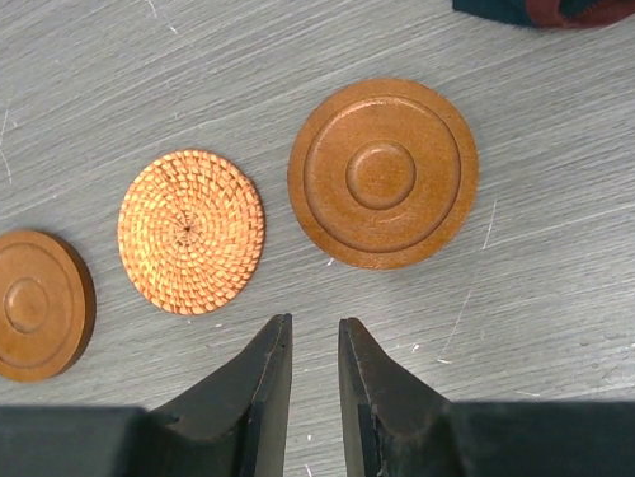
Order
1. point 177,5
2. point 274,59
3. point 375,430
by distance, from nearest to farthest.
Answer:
point 375,430 < point 274,59 < point 177,5

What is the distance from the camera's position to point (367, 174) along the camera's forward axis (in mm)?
293

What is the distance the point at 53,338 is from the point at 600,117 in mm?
371

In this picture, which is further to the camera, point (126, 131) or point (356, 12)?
point (126, 131)

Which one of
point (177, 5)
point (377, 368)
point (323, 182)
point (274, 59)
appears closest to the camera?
point (377, 368)

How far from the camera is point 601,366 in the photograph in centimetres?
25.9

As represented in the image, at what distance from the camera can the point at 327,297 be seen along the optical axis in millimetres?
303

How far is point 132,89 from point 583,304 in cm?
31.6

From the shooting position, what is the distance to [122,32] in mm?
355

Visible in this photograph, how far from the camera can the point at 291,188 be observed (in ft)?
0.989

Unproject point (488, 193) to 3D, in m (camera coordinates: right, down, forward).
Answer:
(0.096, -0.025, 0.281)

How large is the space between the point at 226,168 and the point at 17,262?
17.6cm

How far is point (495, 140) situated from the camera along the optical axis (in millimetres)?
281

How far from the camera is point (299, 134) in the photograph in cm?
30.1

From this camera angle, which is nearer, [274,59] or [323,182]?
[323,182]

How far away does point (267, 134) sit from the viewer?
1.050 ft

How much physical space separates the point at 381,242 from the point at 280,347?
0.584 ft

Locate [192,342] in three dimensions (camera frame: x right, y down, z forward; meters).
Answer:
(-0.083, 0.069, 0.327)

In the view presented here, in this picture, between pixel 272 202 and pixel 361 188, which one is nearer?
pixel 361 188

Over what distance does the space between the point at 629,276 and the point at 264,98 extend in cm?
23.4

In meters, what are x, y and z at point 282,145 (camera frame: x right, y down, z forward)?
(-0.022, -0.058, 0.317)

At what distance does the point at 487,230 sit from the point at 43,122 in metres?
0.320

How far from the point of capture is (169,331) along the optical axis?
0.332 metres
